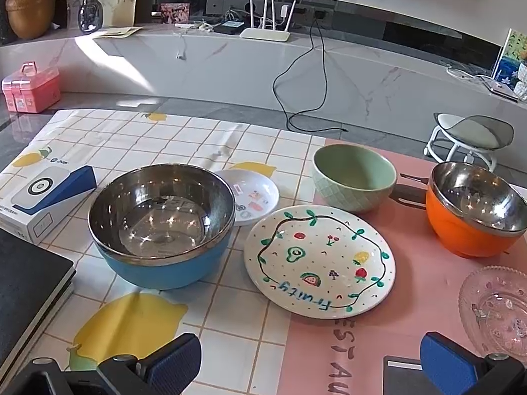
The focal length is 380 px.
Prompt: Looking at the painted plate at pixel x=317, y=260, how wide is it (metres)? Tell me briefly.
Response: roughly 0.141 metres

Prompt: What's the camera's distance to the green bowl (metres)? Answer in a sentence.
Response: The green bowl sits about 0.434 metres away.

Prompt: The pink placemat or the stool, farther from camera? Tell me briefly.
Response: Farther: the stool

